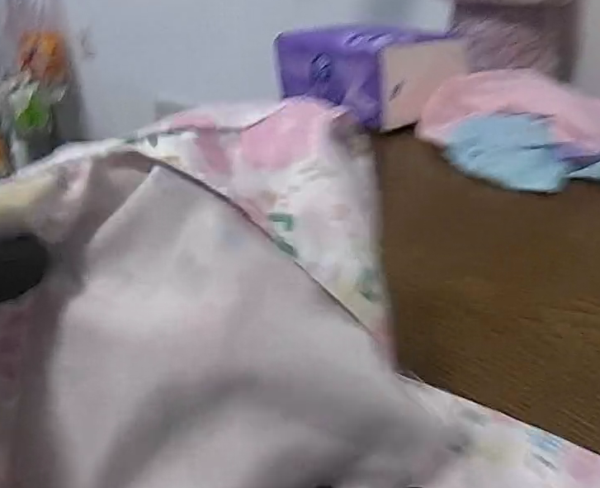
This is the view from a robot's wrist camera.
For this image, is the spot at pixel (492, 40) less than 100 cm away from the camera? yes
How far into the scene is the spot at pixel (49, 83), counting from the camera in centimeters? 165.6 cm
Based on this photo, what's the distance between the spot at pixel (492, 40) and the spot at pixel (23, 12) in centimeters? 183.9 cm
